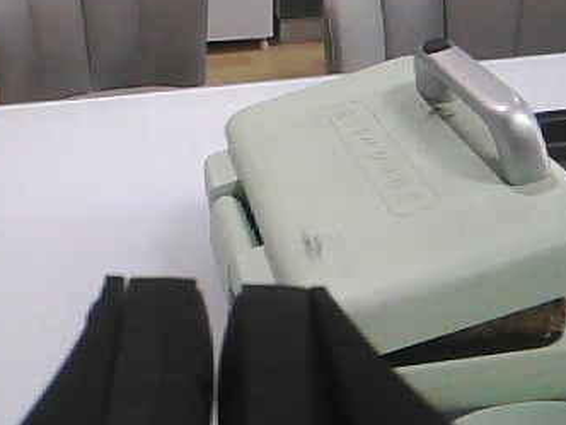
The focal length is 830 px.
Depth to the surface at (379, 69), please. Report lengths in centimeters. About 60.5 centimeters.
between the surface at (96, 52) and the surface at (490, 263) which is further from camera The surface at (96, 52).
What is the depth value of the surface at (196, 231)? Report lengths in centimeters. About 66.4 centimeters.
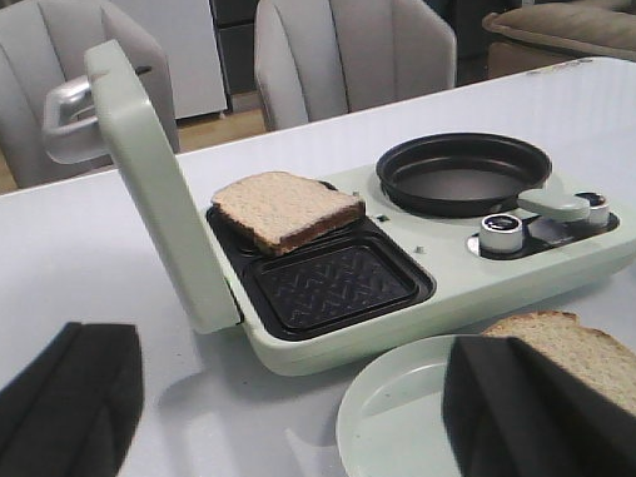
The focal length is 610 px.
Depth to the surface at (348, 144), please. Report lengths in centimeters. About 90.3 centimeters.
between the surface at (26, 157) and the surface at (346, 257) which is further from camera The surface at (26, 157).
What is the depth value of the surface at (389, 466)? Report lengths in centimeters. About 40.0 centimeters.
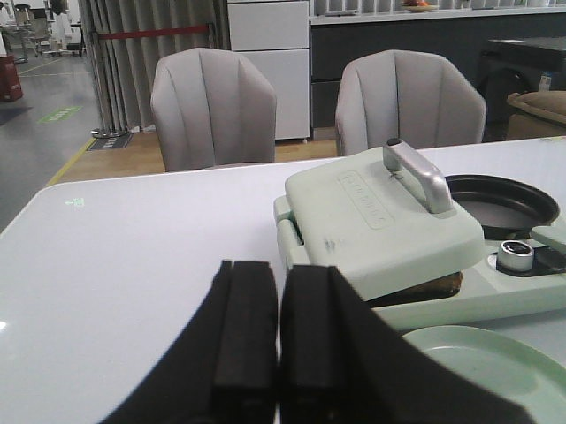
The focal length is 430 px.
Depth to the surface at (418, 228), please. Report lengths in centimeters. About 42.6 centimeters.
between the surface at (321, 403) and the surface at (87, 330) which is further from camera The surface at (87, 330).
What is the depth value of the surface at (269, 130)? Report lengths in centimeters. About 173.5 centimeters.
